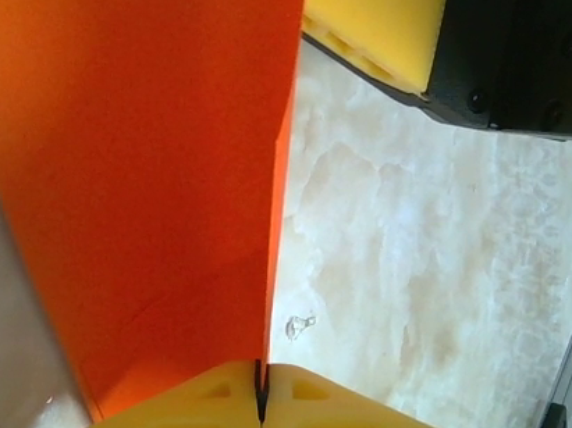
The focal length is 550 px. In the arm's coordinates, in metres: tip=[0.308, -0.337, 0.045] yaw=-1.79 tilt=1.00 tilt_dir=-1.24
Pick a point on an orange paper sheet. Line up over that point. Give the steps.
Orange paper sheet: at (107, 0)
Where the gripper would land: (194, 374)
Error right in the picture ≈ -0.022 m
Error up in the picture ≈ 0.064 m
Picture right, in the arm's axes = (cos(yaw), sin(yaw)) = (cos(-1.79), sin(-1.79)) = (-0.217, -0.976)
Picture up, in the arm's axes = (-sin(yaw), cos(yaw)) = (0.976, -0.217)
Move = error right × picture right + error up × picture up = -0.022 × (-0.217, -0.976) + 0.064 × (0.976, -0.217) = (0.067, 0.008) m
Goal = tip + move = (0.308, -0.337) + (0.067, 0.008) = (0.375, -0.329) m
Distance to move = √(0.067² + 0.008²) = 0.067 m
Lined up before the move (within 0.02 m)? 0.067 ≥ 0.02, so no
